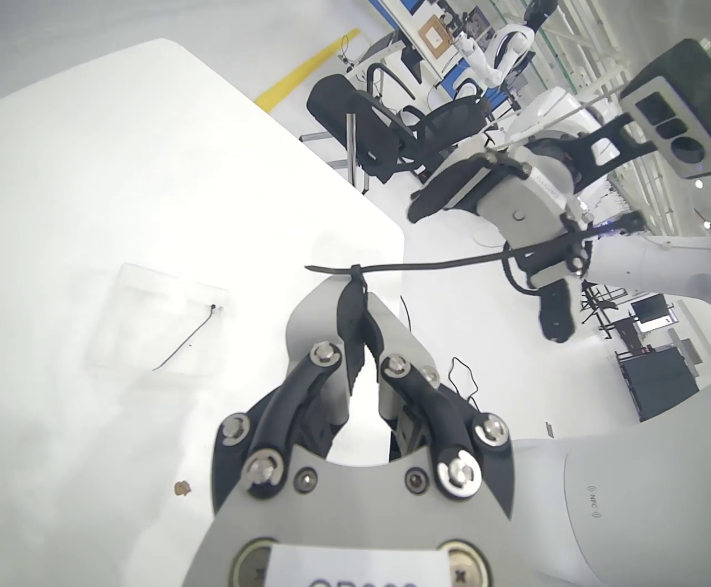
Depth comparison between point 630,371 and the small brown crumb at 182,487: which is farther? point 630,371
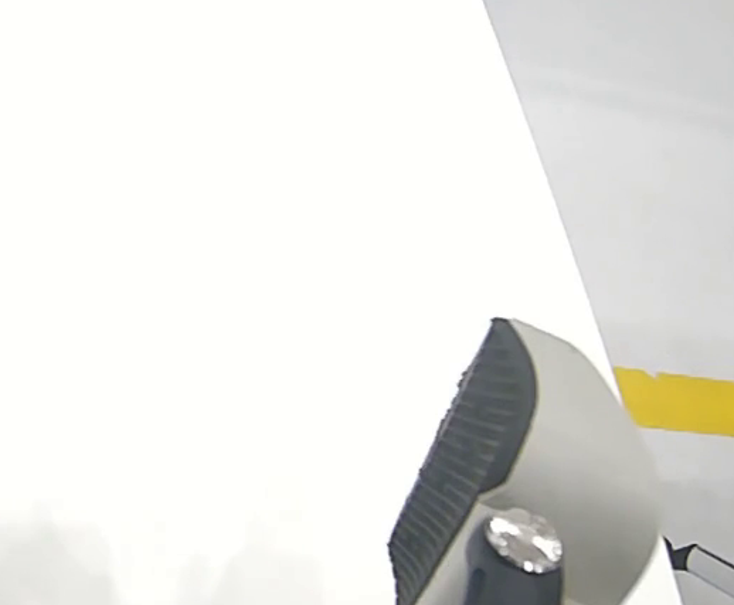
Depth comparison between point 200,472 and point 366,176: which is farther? point 366,176
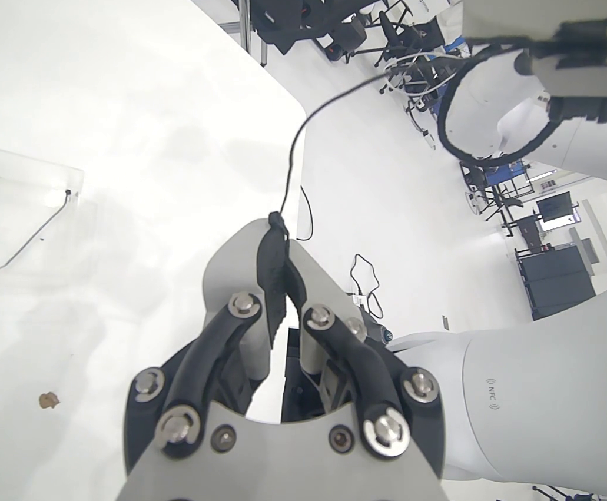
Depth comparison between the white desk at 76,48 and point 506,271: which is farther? point 506,271
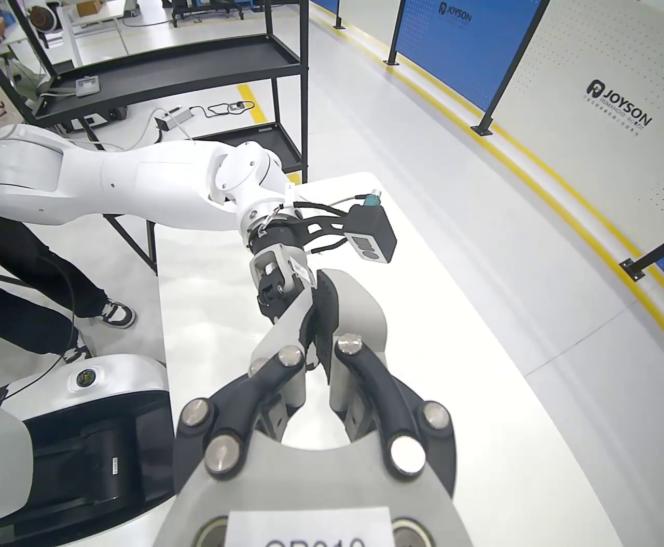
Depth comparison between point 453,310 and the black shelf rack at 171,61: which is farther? black shelf rack at 171,61
